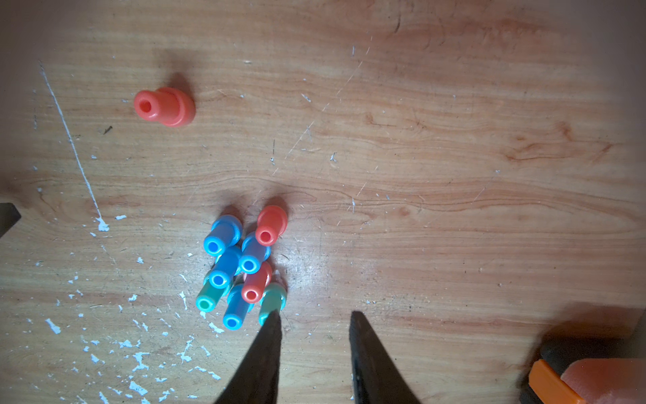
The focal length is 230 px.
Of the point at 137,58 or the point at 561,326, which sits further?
the point at 561,326

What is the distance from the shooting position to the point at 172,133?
0.19m

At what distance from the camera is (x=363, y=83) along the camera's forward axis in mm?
176

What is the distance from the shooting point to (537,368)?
9.39 inches

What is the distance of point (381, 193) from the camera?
0.20 metres

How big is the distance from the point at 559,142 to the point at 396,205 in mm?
140

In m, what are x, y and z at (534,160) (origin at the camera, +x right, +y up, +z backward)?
(0.185, 0.029, -0.192)

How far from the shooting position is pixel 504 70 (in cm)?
17.3

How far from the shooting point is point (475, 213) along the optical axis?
0.21m

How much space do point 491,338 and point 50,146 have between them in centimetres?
45.6

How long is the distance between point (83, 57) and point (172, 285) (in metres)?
0.19

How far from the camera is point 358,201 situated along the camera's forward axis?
203 mm

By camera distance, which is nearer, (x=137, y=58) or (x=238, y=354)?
(x=137, y=58)

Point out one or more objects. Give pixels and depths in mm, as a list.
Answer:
- single red stamp [164, 105]: 152 mm
- orange tool case [553, 385]: 221 mm

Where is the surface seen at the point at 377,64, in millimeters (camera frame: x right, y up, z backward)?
(46, 94, -173)

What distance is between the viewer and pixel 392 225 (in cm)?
20.9

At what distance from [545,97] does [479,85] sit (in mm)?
54

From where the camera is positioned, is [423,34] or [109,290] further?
[109,290]
